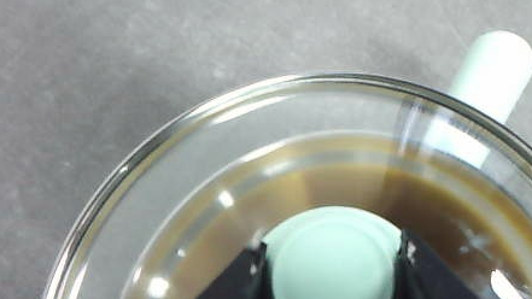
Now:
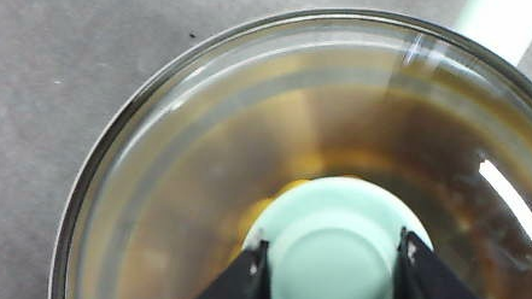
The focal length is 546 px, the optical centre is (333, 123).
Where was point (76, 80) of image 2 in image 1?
[85, 161]
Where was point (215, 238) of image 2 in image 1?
out of view
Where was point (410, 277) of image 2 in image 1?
on the gripper
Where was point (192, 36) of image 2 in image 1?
hidden
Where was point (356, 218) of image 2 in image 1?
moved
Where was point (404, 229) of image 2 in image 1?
moved
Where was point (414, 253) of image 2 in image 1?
on the gripper
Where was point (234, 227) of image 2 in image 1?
out of view
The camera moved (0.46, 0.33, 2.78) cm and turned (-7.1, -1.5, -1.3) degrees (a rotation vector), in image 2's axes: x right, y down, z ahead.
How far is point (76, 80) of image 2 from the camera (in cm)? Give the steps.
In image 1: (85, 161)
Lens distortion: small
Corrected for the turn = (85, 161) rotated by (7.1, 1.5, 1.3) degrees = (102, 88)
Disparity in x = 102 - 76 = 26 px
Pixels from centre = 102 - 333 = -231 px
Depth = (focal length * move right - pixels from centre * move ahead) / disparity = (546 * 0.46 - (-231) * 2.78) / 26 = (251.16 - (-642.18)) / 26 = 893.34 / 26 = 34.4 cm
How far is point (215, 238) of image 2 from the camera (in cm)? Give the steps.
In image 1: out of view, so can't triangulate
Depth by eye ~ 16.8 cm
